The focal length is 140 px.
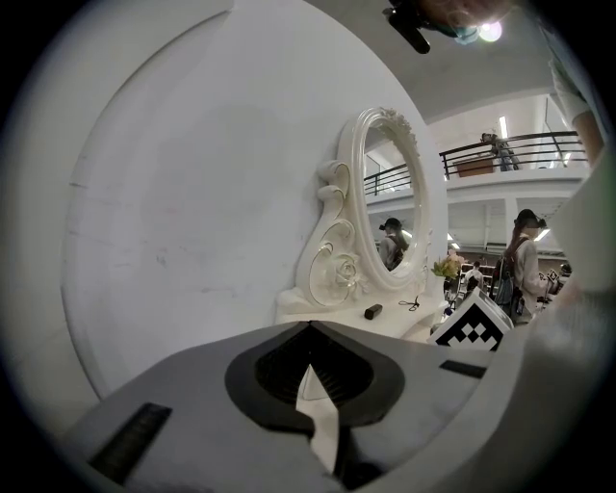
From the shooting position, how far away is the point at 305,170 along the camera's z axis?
304 millimetres

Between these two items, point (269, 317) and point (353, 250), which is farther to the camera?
point (353, 250)

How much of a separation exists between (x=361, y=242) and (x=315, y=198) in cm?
14.6

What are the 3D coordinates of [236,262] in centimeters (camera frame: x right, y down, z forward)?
(-13.1, 2.8, 24.6)

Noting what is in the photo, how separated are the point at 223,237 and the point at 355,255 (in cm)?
28.1

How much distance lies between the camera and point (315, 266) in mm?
280

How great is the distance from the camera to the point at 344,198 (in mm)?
305

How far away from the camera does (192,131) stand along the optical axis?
18.3 centimetres

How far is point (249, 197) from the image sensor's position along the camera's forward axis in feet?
0.83

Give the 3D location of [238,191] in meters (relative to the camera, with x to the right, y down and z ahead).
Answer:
(-0.128, -0.102, 0.241)

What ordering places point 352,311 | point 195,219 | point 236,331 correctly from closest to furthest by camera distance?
1. point 195,219
2. point 236,331
3. point 352,311

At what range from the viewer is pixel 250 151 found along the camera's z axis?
244 mm

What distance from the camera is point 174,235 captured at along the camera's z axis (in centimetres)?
19.3

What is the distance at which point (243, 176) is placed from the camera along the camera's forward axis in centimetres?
24.3

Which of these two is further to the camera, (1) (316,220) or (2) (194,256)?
(1) (316,220)

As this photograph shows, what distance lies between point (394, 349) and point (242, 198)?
0.939 feet

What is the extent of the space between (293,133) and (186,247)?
323mm
